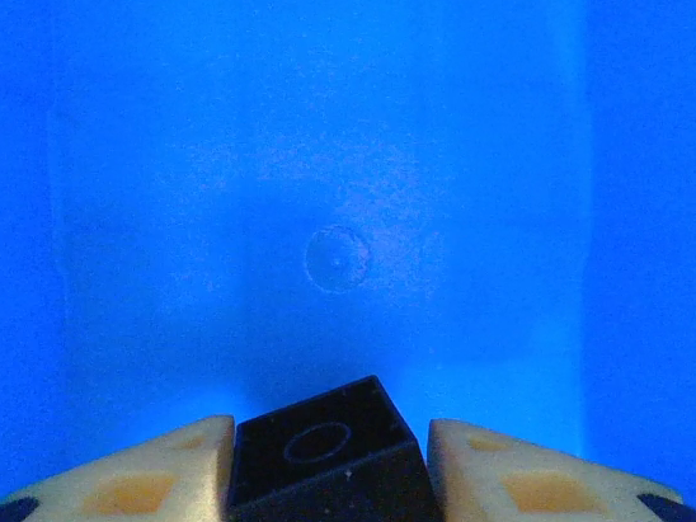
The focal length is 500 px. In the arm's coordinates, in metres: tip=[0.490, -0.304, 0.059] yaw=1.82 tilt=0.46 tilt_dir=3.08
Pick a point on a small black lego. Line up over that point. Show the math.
Small black lego: at (334, 490)
Spot straight below the gripper: (334, 445)
Offset right in the image ≈ -0.004 m
Offset up in the image ≈ 0.002 m
Image right, in the arm's axes = (cos(yaw), sin(yaw)) = (cos(1.82), sin(1.82)) = (-0.247, 0.969)
Image up, in the arm's axes = (-sin(yaw), cos(yaw)) = (-0.969, -0.247)
Move = offset right * image right + offset up * image up = -0.004 * (-0.247, 0.969) + 0.002 * (-0.969, -0.247) = (-0.001, -0.004) m
New position = tip + move = (0.490, -0.304) + (-0.001, -0.004) = (0.489, -0.308) m
Distance to move = sqrt((-0.001)^2 + (-0.004)^2) = 0.004 m
Lined up before the move (within 0.02 m)? 0.004 < 0.02, so yes
